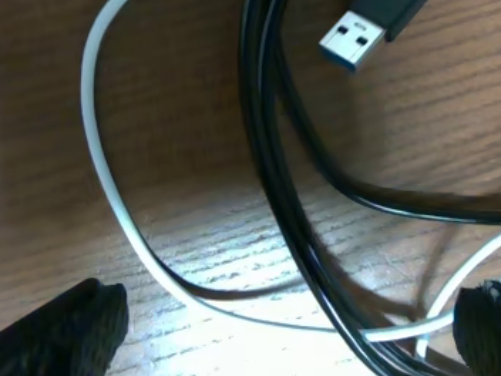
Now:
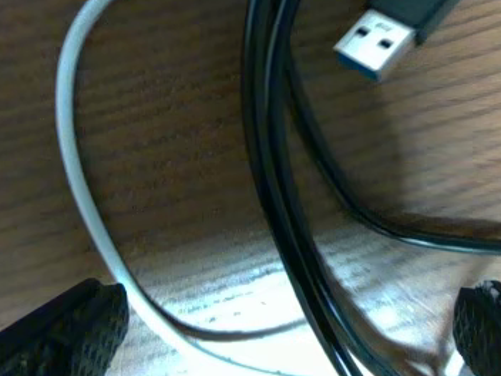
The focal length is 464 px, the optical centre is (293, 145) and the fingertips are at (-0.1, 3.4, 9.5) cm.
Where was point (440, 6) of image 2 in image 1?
[408, 8]
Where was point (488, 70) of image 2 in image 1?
[453, 61]
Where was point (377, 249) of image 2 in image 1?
[359, 219]
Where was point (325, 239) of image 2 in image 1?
[312, 209]
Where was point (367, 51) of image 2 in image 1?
[347, 47]
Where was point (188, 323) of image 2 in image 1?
[192, 283]
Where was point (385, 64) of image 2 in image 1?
[361, 58]
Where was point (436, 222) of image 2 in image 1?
[410, 195]
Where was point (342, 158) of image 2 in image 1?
[327, 139]
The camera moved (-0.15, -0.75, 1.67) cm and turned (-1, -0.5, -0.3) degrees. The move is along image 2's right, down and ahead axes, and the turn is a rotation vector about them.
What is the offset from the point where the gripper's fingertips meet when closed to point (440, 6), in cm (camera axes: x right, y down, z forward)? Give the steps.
Match in image 1: (408, 8)
Lens distortion: small
With the camera's turn undone = (408, 8) rotated by (1, 0.5, 0.3) degrees = (414, -1)
Disparity in x = 414 − 440 = -26 px
Pixels from centre = 414 − 293 = 121 px
Depth = (focal length × move right − pixels from centre × move ahead) / disparity = (464 × (-0.15) − 121 × 1.67) / (-26) = (-69.6 − 202.07) / (-26) = -271.67 / (-26) = 10.4 cm
Right of the camera = (x − centre x) × depth / focal length = (440 − 293) × 10.4 / 464 = 3.3 cm
Down from the camera = (y − centre y) × depth / focal length = (6 − 145) × 10.4 / 464 = -3.1 cm
Offset = (right, down, depth) − fingertips = (3.3, -3.1, 10.4) − (-0.1, 3.4, 9.5) = (3.4, -6.5, 0.9) cm
Is that point where the fingertips would close? no
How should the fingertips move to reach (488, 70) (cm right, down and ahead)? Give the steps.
Match in image 1: (453, 61)
Lens distortion: small
With the camera's turn undone = (453, 61) rotated by (1, 0.5, 0.3) degrees = (459, 53)
Disparity in x = 459 − 488 = -29 px
Pixels from centre = 459 − 293 = 166 px
Depth = (focal length × move right − pixels from centre × move ahead) / disparity = (464 × (-0.15) − 166 × 1.67) / (-29) = (-69.6 − 277.22) / (-29) = -346.82 / (-29) = 12.0 cm
Right of the camera = (x − centre x) × depth / focal length = (488 − 293) × 12.0 / 464 = 5.0 cm
Down from the camera = (y − centre y) × depth / focal length = (70 − 145) × 12.0 / 464 = -1.9 cm
Offset = (right, down, depth) − fingertips = (5.0, -1.9, 12.0) − (-0.1, 3.4, 9.5) = (5.1, -5.3, 2.5) cm
Is that point where the fingertips would close? no
